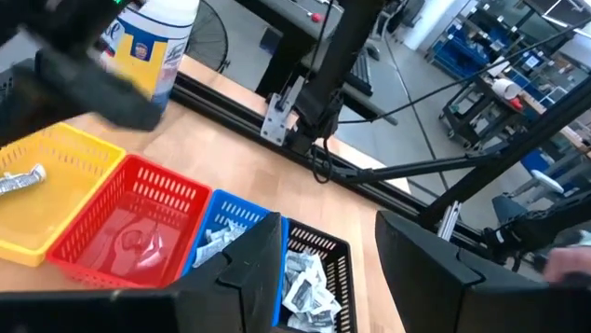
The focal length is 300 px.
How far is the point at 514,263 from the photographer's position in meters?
0.756

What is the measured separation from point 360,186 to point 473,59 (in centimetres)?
537.8

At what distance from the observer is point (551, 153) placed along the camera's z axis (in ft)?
11.164

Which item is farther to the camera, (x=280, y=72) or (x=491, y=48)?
(x=491, y=48)

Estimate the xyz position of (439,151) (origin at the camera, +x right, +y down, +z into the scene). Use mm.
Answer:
(1726, -178, 3576)

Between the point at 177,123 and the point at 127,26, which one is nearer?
the point at 127,26

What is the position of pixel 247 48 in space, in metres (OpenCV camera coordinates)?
(-0.449, -1.090, 2.809)

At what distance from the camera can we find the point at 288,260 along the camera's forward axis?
0.428 m

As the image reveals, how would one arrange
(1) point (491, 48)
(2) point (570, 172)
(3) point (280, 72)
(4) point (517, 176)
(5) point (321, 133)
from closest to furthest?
(5) point (321, 133), (3) point (280, 72), (2) point (570, 172), (4) point (517, 176), (1) point (491, 48)

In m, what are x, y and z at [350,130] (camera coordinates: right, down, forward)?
(0.506, -0.334, 2.776)

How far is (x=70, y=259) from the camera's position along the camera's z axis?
0.978 feet

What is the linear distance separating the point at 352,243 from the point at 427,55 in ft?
18.280

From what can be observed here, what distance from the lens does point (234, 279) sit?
0.200ft

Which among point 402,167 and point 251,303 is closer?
point 251,303

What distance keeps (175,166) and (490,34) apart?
18.850 ft

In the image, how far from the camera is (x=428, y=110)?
14.798 feet

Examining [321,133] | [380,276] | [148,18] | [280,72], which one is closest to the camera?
[148,18]

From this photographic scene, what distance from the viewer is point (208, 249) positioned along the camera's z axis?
365 mm

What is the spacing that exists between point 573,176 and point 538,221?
3.214m

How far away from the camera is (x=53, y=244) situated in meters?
0.266

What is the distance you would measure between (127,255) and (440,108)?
5351mm

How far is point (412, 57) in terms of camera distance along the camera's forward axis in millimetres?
5206

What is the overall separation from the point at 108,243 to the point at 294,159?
1.209 ft
